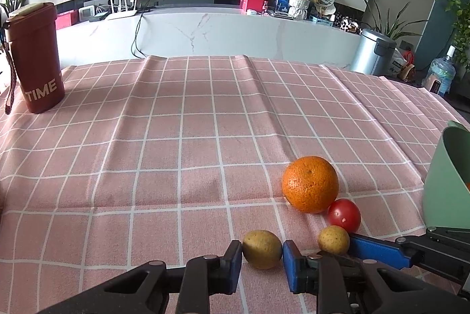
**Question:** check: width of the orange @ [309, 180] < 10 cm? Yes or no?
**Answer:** Yes.

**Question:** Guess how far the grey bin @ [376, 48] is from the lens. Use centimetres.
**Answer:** Approximately 125.9 cm.

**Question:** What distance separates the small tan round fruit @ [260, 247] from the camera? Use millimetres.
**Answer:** Approximately 147 mm.

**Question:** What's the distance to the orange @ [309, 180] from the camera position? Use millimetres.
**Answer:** Approximately 184 mm.

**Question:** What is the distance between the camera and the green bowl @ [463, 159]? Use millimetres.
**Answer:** Approximately 243 mm.

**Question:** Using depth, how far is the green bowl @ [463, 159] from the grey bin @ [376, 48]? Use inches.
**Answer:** Approximately 54.1 in.

